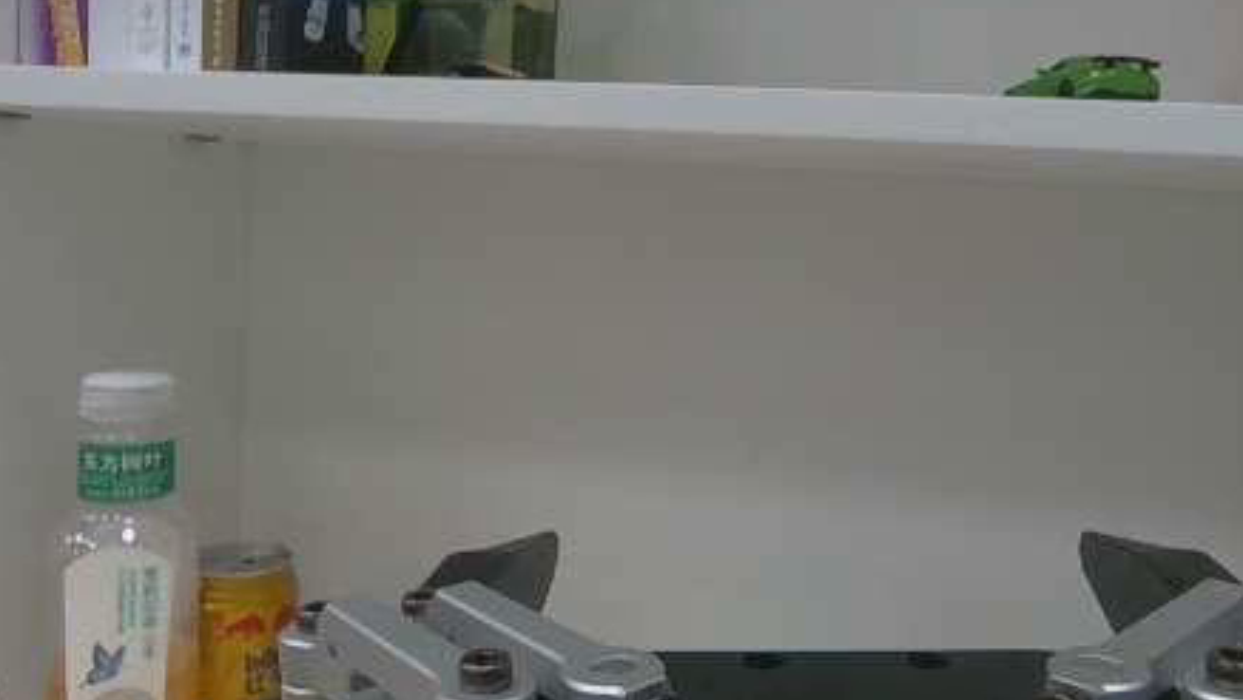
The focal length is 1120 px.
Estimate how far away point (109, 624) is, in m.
0.508
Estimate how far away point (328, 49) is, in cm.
55.4
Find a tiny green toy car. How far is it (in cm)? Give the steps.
Location: (1090, 81)
Endpoints: (1031, 79), (1159, 79)
Span in pixels = 1159 − 1031 = 128 px
Actual span ≈ 5.0 cm
Depth = focal length × actual span / span in pixels = 1120 × 5.0 / 128 = 43.8 cm
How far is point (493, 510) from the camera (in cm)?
71.3
